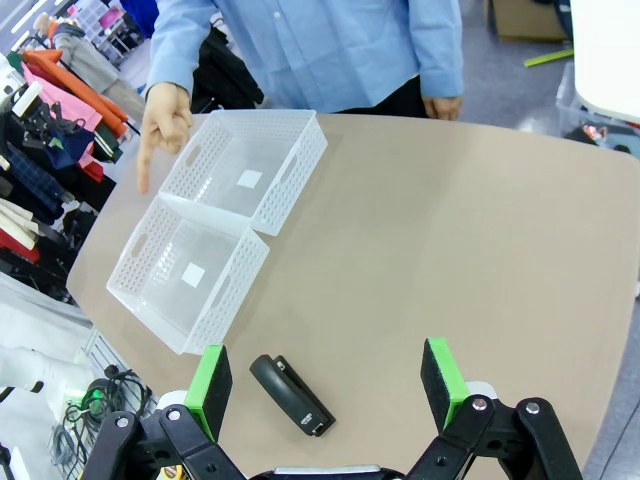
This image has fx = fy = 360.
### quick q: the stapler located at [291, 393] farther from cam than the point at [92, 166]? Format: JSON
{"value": false}

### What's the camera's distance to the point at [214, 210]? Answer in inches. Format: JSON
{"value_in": 21.9}

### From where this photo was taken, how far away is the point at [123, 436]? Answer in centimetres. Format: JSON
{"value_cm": 7.9}

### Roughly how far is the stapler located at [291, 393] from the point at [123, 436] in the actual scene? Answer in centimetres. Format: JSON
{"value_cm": 34.4}

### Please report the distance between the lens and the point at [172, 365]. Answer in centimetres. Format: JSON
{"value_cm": 55.8}

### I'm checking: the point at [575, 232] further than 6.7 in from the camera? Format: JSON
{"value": true}

